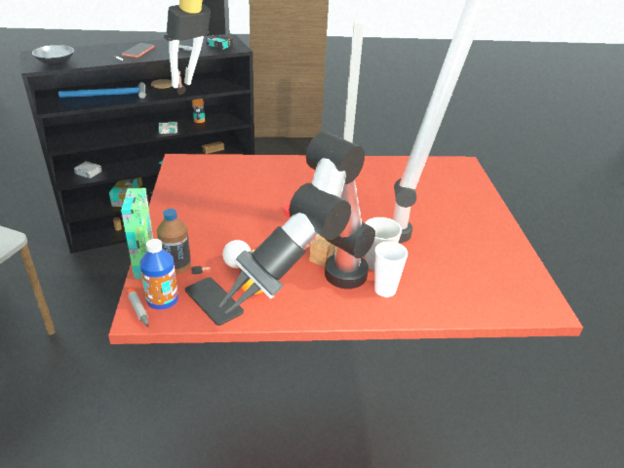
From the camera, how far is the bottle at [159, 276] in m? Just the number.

1.14

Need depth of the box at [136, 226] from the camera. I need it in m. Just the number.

1.18

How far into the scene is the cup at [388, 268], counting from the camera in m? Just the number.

1.20

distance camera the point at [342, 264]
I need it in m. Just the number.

1.25

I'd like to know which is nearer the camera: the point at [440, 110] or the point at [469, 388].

point at [440, 110]

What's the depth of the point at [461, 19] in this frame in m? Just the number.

1.11

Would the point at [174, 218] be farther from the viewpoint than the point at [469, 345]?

No.

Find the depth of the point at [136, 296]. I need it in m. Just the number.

1.19

